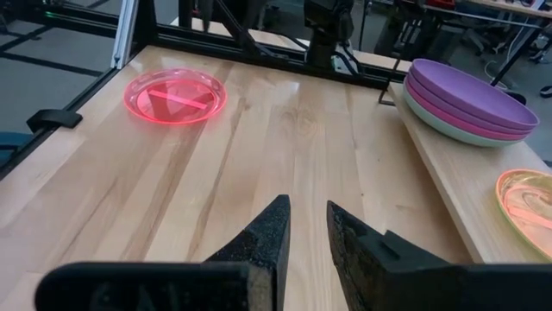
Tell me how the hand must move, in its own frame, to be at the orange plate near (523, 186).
Right: 29.7 centimetres, down: 9.8 centimetres, forward: 21.5 centimetres
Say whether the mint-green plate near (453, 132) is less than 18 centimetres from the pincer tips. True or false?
False
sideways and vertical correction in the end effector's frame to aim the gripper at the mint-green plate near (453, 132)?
Right: 23.4 centimetres, down: 4.7 centimetres
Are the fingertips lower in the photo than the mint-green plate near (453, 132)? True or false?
True
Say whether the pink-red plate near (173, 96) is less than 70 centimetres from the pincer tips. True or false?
True
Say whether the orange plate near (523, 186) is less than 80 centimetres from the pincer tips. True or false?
True
